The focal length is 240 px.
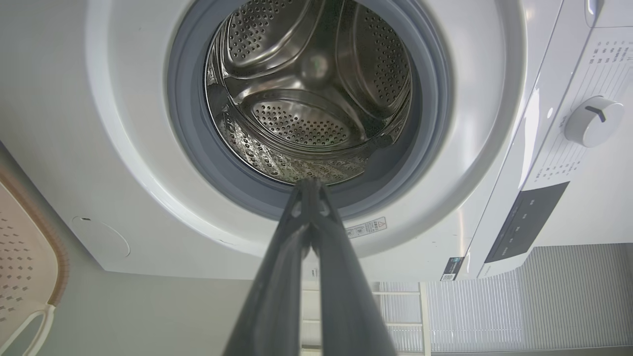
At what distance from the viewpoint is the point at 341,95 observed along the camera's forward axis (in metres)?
0.67

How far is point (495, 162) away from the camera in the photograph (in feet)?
0.97

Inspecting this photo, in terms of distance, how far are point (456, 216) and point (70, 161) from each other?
56.7 cm

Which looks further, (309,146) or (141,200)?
(309,146)

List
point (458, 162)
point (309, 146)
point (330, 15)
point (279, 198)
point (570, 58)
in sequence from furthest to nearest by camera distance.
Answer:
1. point (309, 146)
2. point (330, 15)
3. point (279, 198)
4. point (458, 162)
5. point (570, 58)

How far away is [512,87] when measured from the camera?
0.821 feet

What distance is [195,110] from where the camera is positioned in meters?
0.33

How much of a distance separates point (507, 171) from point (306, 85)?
1.663 feet

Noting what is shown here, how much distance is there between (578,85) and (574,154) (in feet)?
0.32

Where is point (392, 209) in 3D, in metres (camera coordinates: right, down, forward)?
(0.118, 0.060, 0.368)

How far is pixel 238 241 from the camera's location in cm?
41.6

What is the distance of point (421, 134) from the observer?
0.980ft

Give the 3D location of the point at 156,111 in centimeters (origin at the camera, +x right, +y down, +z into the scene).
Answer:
(-20.6, -7.6, 30.8)

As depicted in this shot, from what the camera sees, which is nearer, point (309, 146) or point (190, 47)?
point (190, 47)

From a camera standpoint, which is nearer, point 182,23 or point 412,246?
point 182,23

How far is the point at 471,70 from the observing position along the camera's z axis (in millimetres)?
258

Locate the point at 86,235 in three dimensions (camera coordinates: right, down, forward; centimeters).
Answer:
(-42.3, 11.9, 42.8)

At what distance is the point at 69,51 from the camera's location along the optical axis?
252 millimetres

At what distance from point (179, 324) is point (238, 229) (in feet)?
2.00

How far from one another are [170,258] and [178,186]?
0.548 ft

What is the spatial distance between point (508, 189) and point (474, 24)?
216 mm

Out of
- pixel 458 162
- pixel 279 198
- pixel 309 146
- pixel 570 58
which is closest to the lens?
pixel 570 58

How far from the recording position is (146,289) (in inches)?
25.14
